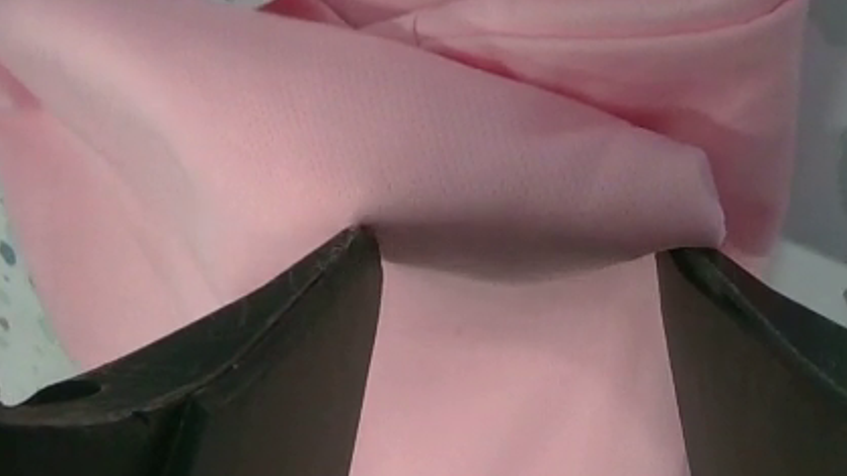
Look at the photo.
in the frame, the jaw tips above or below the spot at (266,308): above
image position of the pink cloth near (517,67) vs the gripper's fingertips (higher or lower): higher
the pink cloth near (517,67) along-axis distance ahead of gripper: 2.7 centimetres
